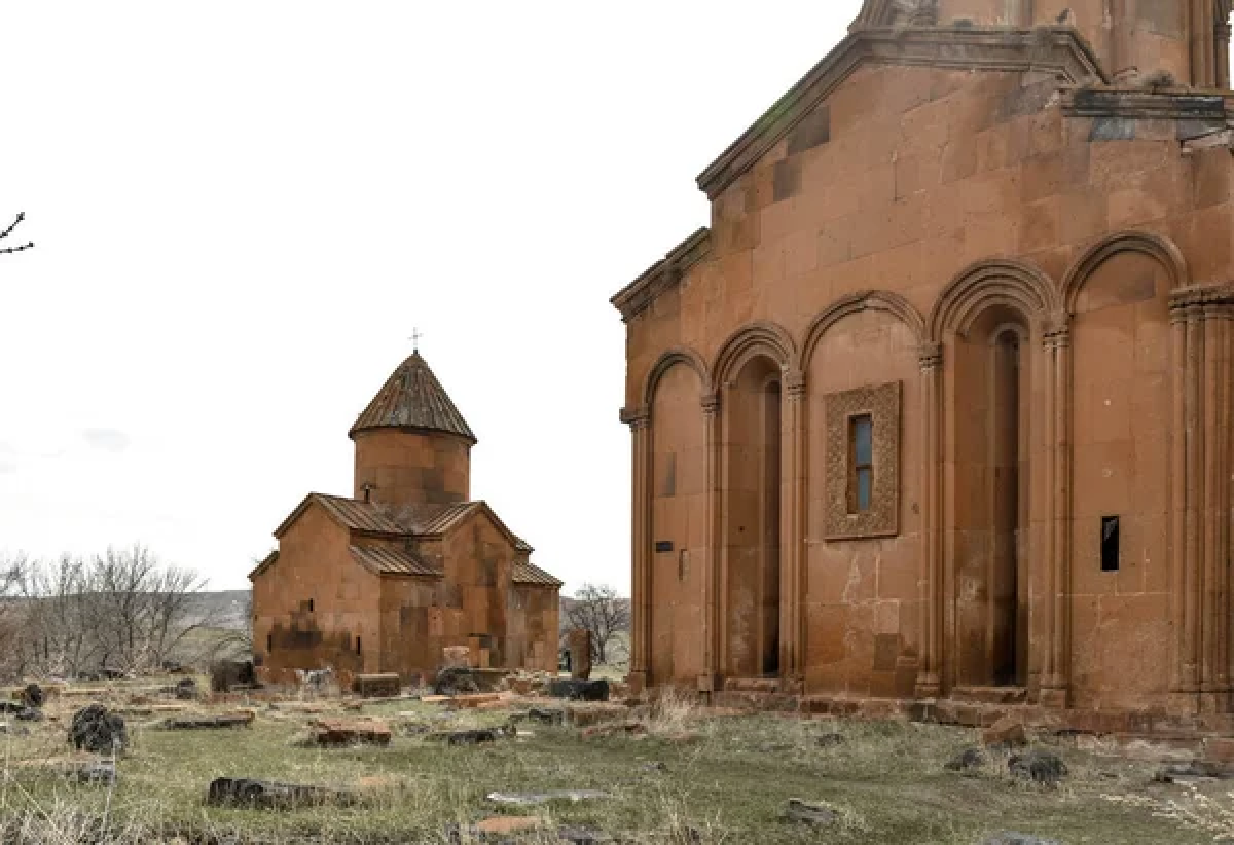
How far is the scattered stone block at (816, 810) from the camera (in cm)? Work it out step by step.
Edge pixels: (785, 807), (840, 818)
Physical size ~ 30.9 cm
Apparent size = sqrt((840 - 785)**2 + (818 - 807)**2) = 56 px
Focal length ~ 1310 px
Distance = focal length * physical size / apparent size = 1310 * 30.9 / 56 = 722.8 cm
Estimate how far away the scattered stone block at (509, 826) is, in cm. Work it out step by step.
Edge pixels: (475, 825), (540, 825)
Physical size ~ 33.0 cm
Apparent size = 540 - 475 = 65 px
Distance = focal length * physical size / apparent size = 1310 * 33.0 / 65 = 665.1 cm
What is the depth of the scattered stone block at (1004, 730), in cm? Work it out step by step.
Edge pixels: (981, 734), (1027, 735)
Physical size ~ 36.2 cm
Apparent size = sqrt((1027 - 981)**2 + (735 - 734)**2) = 46 px
Distance = focal length * physical size / apparent size = 1310 * 36.2 / 46 = 1030.9 cm
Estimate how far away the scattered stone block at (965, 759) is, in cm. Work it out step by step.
Edge pixels: (944, 764), (986, 760)
Physical size ~ 30.7 cm
Apparent size = sqrt((986 - 944)**2 + (764 - 760)**2) = 42 px
Distance = focal length * physical size / apparent size = 1310 * 30.7 / 42 = 957.5 cm
